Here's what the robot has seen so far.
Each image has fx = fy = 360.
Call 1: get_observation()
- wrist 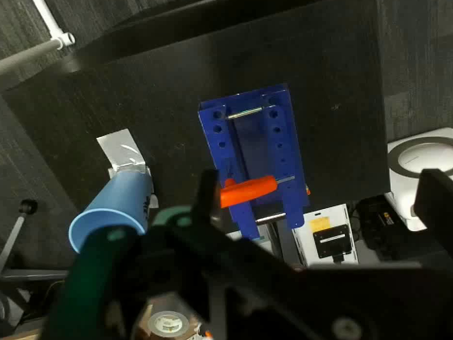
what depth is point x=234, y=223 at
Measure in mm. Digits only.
596
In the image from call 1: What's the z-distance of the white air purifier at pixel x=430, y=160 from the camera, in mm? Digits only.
1273
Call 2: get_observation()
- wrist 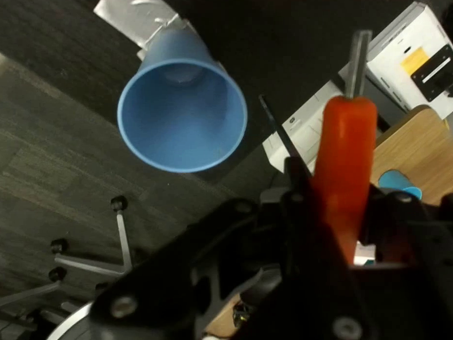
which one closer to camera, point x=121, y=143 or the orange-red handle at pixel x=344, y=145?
orange-red handle at pixel x=344, y=145
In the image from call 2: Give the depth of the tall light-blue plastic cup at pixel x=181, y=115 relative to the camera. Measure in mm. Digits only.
336
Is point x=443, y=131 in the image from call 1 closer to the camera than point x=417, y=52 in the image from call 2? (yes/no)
no
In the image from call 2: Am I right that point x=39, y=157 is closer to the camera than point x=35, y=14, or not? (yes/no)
no
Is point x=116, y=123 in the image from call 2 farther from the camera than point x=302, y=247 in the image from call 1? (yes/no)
no
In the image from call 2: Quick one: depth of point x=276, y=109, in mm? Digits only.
414
